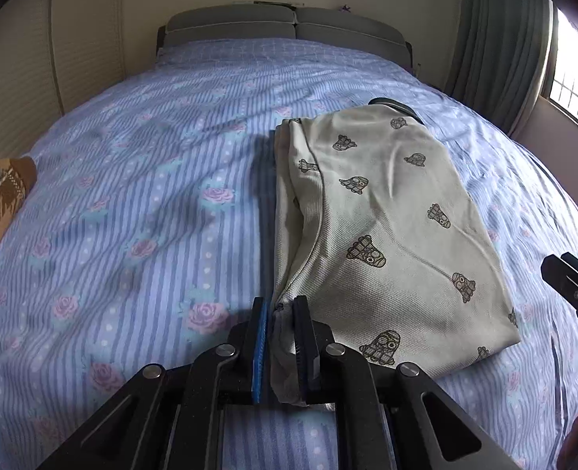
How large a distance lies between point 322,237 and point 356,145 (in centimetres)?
10.8

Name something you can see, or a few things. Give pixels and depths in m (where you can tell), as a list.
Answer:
- dark collar [394,105]: 0.216 m
- striped floral bedspread [125,212]: 0.151 m
- cream printed garment [381,220]: 0.141 m
- headboard [290,27]

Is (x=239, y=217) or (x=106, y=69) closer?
(x=239, y=217)

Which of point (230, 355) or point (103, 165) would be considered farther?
point (103, 165)

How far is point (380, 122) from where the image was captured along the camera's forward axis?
0.205 metres

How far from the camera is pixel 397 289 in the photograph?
115mm

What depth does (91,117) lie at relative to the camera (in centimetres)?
31.3

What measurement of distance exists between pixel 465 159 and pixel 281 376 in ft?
1.172

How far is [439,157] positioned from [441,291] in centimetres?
13.4

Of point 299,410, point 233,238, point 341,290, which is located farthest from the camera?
point 233,238

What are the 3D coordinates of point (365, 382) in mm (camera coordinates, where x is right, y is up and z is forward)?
(23, -43, 59)

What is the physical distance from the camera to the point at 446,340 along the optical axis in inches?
3.99

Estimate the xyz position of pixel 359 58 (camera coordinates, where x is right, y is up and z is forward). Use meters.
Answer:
(0.401, 0.975, 1.038)

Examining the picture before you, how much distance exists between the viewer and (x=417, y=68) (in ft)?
5.307

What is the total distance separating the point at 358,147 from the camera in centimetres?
19.2

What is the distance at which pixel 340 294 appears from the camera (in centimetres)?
11.5

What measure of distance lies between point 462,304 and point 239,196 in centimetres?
16.5

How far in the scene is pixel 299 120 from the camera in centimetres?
20.5
